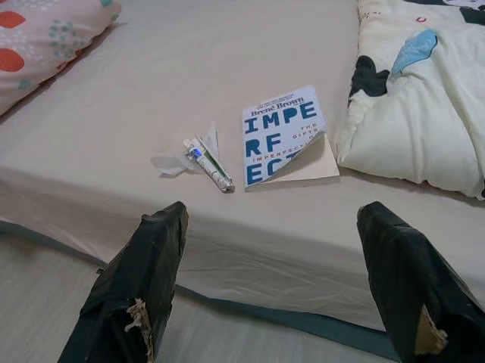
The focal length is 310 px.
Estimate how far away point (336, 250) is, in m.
0.407
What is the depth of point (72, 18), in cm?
75.0
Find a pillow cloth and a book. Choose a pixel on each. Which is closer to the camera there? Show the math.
Pillow cloth: pixel (44, 33), depth ≈ 69.8 cm
Book: pixel (286, 145), depth ≈ 48.5 cm
Comparison: 48.5 < 69.8
Closer to the camera: book
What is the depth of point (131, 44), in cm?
84.5
